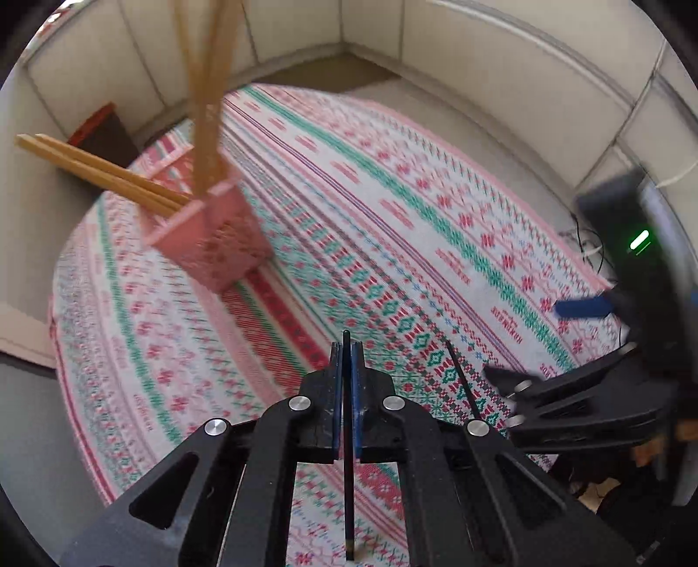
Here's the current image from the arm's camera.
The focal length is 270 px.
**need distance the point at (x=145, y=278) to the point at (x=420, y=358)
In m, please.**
Roughly 0.277 m.

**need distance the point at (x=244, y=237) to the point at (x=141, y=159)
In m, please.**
Roughly 0.308 m.

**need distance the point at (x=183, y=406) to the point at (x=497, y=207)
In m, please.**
Roughly 0.351 m.

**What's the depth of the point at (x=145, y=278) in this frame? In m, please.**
Roughly 0.225 m.

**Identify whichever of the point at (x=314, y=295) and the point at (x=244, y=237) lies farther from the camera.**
The point at (x=314, y=295).

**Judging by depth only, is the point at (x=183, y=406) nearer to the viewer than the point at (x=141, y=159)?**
Yes.

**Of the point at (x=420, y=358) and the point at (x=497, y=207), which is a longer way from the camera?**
The point at (x=497, y=207).

